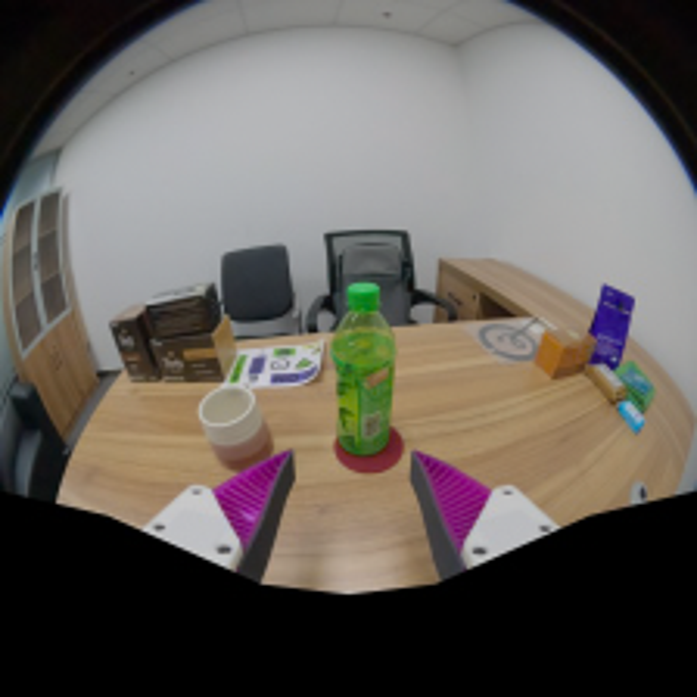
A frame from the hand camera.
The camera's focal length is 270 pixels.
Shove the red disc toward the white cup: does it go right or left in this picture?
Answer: Left
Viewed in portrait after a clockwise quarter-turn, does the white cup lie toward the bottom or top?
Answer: Top
